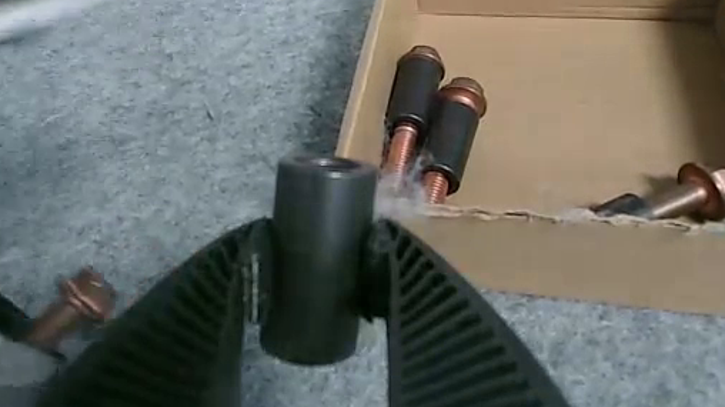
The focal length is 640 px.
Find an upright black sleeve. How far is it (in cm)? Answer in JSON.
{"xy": [317, 272], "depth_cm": 11.7}
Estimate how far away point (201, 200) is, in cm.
25.2
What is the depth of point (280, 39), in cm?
32.3
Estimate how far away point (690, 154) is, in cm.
24.4
